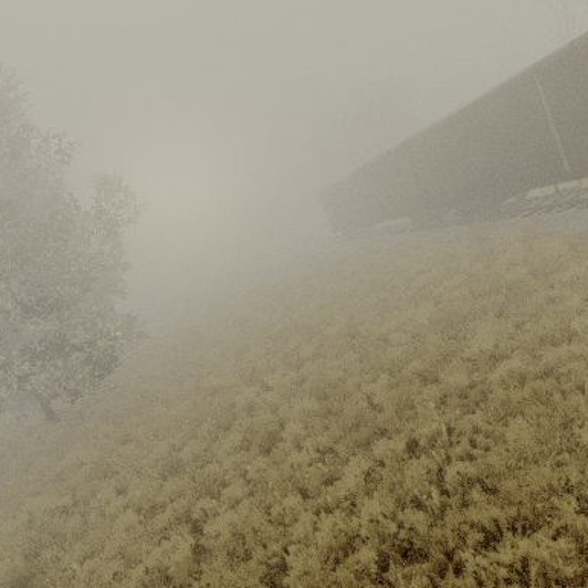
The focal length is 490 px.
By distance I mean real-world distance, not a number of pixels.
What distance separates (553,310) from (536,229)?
798cm

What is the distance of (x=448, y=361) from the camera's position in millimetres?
9937

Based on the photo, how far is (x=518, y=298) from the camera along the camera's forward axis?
11271 mm

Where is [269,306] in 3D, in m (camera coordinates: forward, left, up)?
(27.09, 1.23, -0.68)

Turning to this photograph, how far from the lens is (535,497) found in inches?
200

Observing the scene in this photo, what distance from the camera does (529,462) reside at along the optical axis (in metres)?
5.81

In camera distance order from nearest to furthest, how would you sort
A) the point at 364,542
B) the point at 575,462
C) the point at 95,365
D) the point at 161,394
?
1. the point at 575,462
2. the point at 364,542
3. the point at 161,394
4. the point at 95,365

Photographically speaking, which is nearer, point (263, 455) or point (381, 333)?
point (263, 455)

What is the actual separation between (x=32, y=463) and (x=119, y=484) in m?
7.15

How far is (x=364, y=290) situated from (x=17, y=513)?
1352cm

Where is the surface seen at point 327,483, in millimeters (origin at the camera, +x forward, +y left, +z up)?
(8253, -601, -3214)

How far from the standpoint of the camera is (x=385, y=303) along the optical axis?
17361 mm

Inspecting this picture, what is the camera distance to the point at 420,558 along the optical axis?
573cm

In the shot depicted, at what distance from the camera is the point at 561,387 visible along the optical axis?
7369 mm

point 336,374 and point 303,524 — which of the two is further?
point 336,374

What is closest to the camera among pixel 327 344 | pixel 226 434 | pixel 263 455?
pixel 263 455

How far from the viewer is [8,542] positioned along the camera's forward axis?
11400 mm

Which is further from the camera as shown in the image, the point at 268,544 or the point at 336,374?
the point at 336,374

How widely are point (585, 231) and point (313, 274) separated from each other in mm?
19511

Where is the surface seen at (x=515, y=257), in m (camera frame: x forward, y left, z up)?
(14.21, -6.72, 1.10)

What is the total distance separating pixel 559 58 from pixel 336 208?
26084 mm

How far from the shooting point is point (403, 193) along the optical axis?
2658 centimetres
